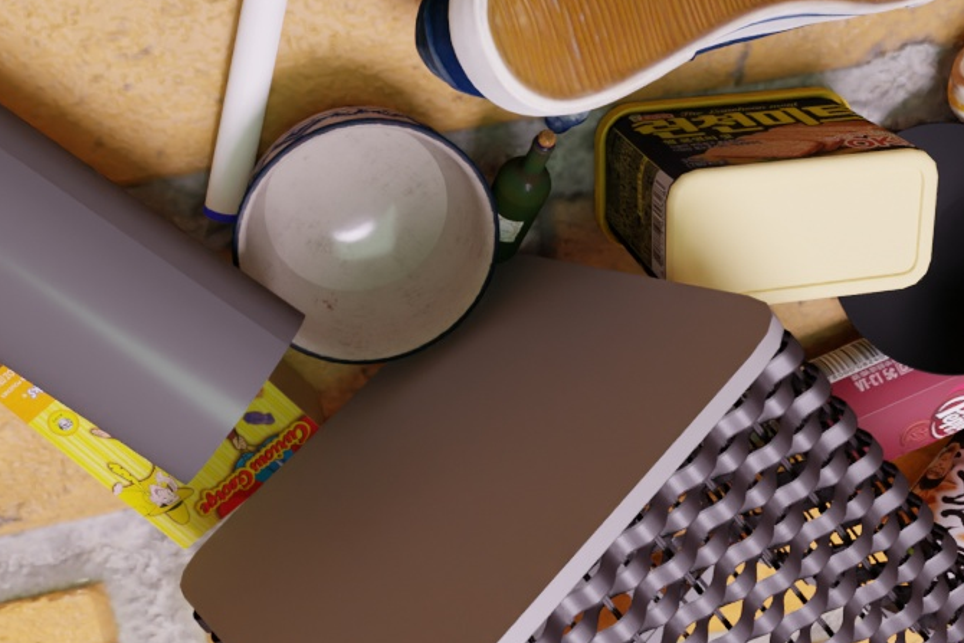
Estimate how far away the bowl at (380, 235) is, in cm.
59.4
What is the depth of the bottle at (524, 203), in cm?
59.4
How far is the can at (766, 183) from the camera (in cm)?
61.1
